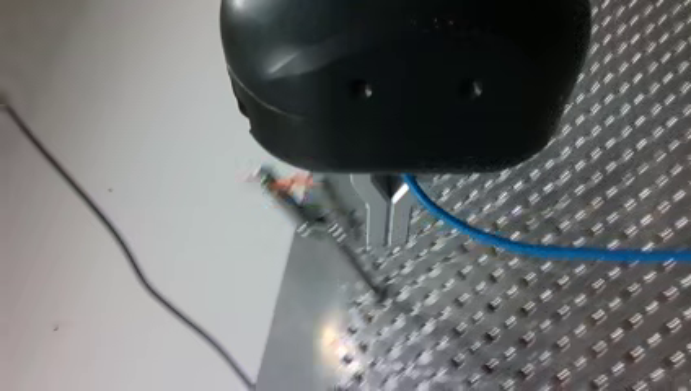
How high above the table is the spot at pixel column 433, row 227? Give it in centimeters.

about 0.0 centimeters

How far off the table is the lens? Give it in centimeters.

about 32.8 centimeters

